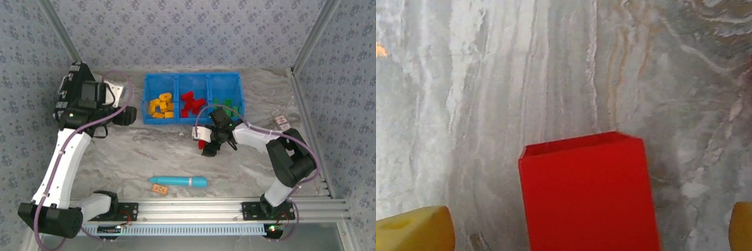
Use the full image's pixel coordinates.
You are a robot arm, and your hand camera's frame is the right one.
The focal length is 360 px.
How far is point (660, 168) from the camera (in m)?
0.12
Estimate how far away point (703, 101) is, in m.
0.13
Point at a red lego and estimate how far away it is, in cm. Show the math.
Location: (588, 215)
Edge pixels: (527, 233), (655, 214)
Span in pixels = sqrt((655 - 527)^2 + (233 - 214)^2) = 129 px
Actual span ≈ 3.2 cm
Distance = focal length * actual span / span in pixels = 360 * 3.2 / 129 = 8.9 cm
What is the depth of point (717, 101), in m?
0.13
